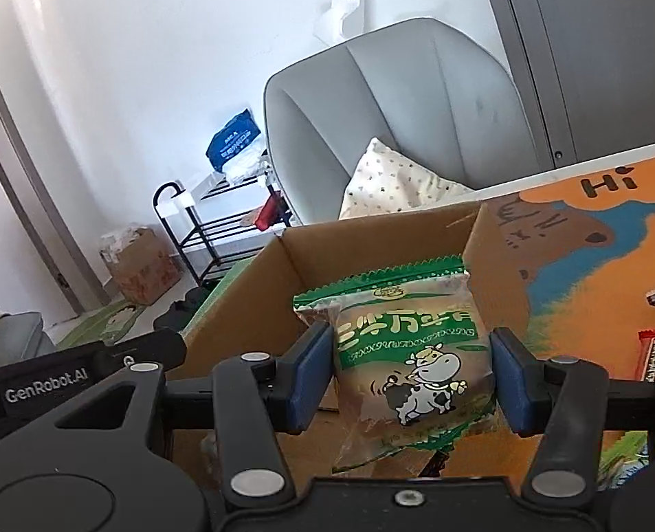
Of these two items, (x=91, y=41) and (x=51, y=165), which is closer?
(x=91, y=41)

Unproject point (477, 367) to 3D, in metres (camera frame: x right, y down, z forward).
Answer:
(0.035, 0.025, 0.117)

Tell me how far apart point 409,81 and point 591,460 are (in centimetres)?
91.6

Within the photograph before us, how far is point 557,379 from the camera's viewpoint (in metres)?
0.09

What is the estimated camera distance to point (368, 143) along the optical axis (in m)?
0.90

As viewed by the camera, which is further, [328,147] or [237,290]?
[328,147]

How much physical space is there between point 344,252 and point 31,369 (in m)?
0.23

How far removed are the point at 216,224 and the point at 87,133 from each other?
0.87m

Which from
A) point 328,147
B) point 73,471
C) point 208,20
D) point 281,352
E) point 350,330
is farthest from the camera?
point 208,20

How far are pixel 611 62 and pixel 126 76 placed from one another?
6.824 feet

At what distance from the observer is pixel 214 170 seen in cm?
213.8

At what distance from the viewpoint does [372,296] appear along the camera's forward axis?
0.453 ft

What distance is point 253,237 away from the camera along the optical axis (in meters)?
2.33

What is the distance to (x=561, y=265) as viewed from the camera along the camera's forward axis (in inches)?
14.02

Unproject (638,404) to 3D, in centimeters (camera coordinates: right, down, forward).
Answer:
(5.6, 2.7, 8.0)

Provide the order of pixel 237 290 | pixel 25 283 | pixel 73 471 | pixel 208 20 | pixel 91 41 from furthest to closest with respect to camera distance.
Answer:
pixel 25 283 → pixel 91 41 → pixel 208 20 → pixel 237 290 → pixel 73 471

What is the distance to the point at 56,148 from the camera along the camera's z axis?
2482 mm

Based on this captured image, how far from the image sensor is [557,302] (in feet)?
1.07

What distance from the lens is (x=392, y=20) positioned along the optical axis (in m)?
1.71

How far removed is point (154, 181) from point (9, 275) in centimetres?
126.5

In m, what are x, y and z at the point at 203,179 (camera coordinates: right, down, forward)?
(-0.539, -0.359, 2.150)

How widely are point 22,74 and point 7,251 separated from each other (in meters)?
1.02

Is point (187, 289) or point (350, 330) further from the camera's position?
point (187, 289)
